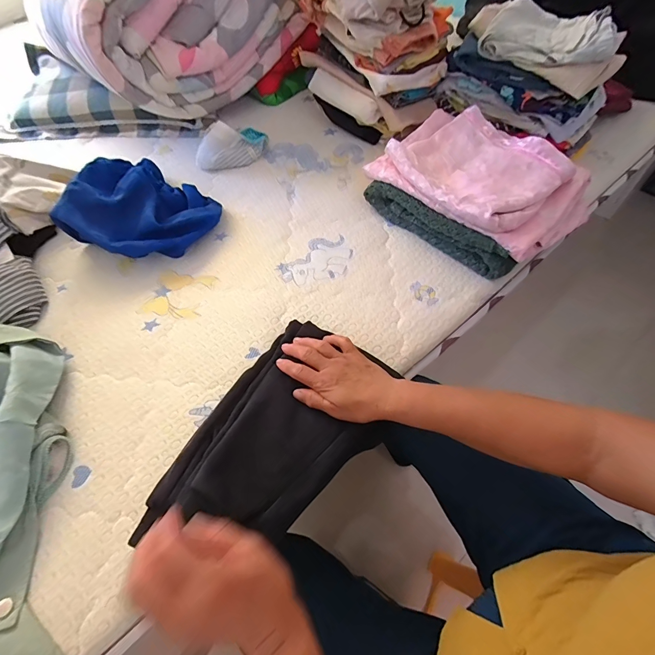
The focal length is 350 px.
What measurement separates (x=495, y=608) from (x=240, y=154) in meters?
0.861

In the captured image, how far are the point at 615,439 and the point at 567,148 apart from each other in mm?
616

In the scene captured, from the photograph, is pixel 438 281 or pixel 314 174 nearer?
pixel 438 281

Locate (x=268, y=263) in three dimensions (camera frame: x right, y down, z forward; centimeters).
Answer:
(-10.5, -11.3, 62.7)

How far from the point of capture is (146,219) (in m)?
0.600

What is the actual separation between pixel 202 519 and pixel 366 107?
0.777 metres

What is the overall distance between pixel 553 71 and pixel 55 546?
3.314 ft

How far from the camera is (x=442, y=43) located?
0.713 metres

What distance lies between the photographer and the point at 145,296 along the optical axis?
59.7 centimetres

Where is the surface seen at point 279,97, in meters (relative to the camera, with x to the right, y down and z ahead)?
(-0.126, -0.600, 0.921)

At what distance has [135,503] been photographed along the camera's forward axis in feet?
1.413

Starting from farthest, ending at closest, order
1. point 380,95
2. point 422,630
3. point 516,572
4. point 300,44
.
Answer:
point 300,44 > point 380,95 > point 422,630 > point 516,572

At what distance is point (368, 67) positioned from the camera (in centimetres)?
69.5

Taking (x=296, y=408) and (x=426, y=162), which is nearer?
(x=296, y=408)

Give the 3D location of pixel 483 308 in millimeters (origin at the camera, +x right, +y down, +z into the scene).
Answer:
(252, -30, 571)

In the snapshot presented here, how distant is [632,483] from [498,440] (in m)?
0.109

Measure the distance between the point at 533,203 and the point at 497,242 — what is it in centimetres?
10.0

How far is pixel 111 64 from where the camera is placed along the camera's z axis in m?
0.697

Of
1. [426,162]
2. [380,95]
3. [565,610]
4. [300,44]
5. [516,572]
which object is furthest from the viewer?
[300,44]

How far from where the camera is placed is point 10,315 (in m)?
0.566

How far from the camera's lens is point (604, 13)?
59.5 cm

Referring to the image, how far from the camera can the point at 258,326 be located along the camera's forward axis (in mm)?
555
